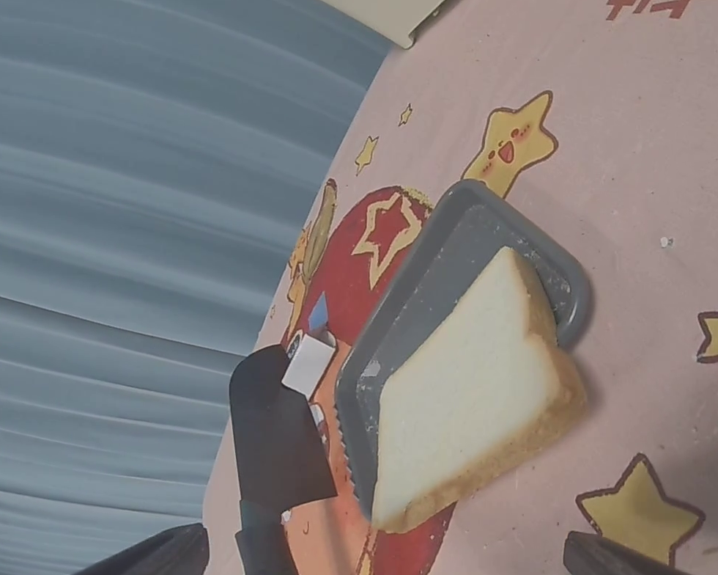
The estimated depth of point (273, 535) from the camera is 18.3 cm.
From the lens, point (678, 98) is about 10.0 cm away.
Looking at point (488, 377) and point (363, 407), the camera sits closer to point (488, 377).
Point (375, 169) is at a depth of 32.7 cm.
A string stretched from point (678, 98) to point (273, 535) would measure 27.2 cm.
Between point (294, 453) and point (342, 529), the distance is 6.2 cm.
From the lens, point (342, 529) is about 20.9 cm away.
